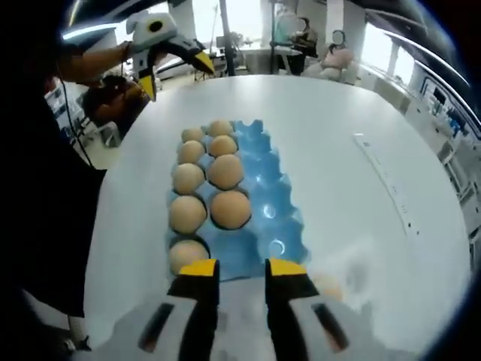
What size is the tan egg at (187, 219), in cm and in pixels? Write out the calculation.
Physical span ~ 3.2 cm
Opposite edges: (187, 195), (187, 233)
Span in the image = 233 - 195 = 38 px
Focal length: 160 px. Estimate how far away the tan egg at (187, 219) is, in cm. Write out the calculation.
Depth = focal length * physical span / span in the image = 160 * 3.2 / 38 = 13.5 cm
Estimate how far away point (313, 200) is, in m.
0.169
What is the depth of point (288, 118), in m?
0.237
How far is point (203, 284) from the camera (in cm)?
7.2
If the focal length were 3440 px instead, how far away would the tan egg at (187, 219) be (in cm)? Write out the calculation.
Depth = focal length * physical span / span in the image = 3440 * 3.2 / 38 = 289.7 cm
